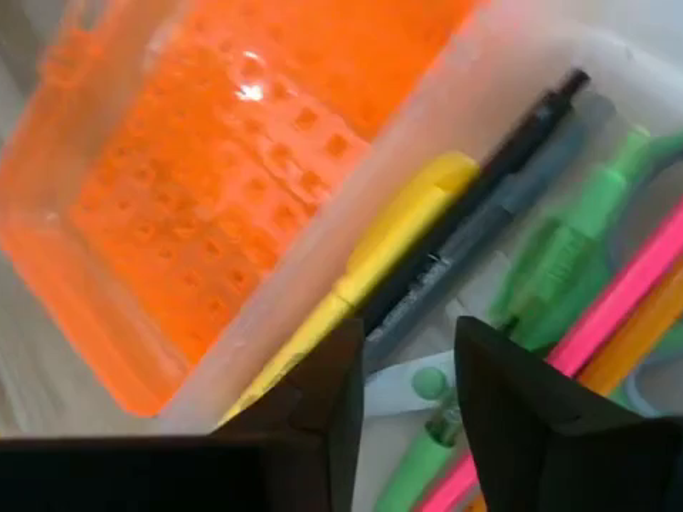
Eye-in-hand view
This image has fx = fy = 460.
camera distance point (4, 330) minus point (269, 219) (cm): 10
more distant of point (508, 76) / point (69, 312): point (69, 312)
distance from point (508, 76) to point (4, 330) (cm): 31
depth reading for point (333, 206) (cm): 14
